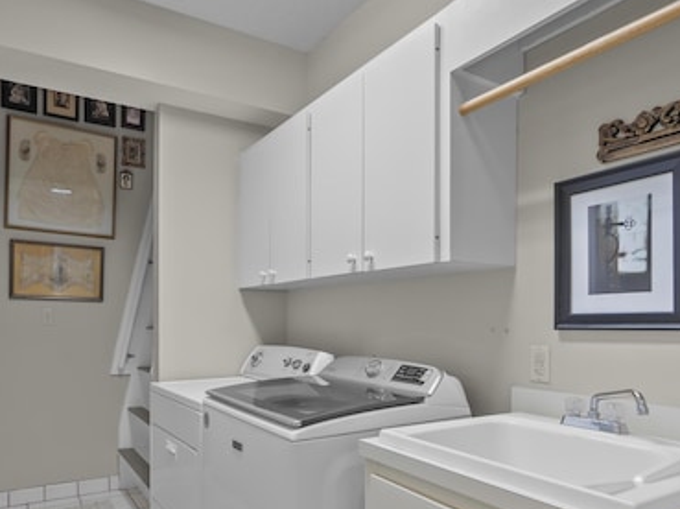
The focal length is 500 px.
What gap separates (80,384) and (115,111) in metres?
1.94

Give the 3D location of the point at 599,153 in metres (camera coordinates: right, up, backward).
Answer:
(0.75, 0.28, -1.59)

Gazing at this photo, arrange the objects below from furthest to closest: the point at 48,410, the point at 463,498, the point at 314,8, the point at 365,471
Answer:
the point at 48,410, the point at 314,8, the point at 365,471, the point at 463,498

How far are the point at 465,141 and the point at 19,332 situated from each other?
121 inches

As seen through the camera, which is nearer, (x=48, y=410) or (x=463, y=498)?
(x=463, y=498)

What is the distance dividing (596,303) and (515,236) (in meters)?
0.37

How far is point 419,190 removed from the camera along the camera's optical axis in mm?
1703

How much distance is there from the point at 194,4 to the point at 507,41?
5.31 ft

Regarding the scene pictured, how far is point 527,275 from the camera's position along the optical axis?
1744mm

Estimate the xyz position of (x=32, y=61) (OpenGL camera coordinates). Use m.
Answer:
(-1.35, 0.82, -2.24)

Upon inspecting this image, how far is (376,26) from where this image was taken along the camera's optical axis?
99.0 inches

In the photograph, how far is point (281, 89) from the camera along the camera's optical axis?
2.89m

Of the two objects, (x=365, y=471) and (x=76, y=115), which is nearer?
(x=365, y=471)

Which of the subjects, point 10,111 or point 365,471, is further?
point 10,111

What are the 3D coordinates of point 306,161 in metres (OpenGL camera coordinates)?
(-0.16, 0.39, -2.29)

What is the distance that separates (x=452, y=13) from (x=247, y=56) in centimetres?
140

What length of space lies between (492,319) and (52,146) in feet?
10.1

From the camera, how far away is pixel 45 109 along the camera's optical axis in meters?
3.38

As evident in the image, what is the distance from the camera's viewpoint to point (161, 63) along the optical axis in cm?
250

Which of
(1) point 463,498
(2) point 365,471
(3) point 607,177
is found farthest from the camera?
(3) point 607,177

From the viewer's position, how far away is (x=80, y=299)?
341 cm

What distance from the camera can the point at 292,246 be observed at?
92.4 inches

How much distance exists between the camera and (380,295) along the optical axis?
2.34 m
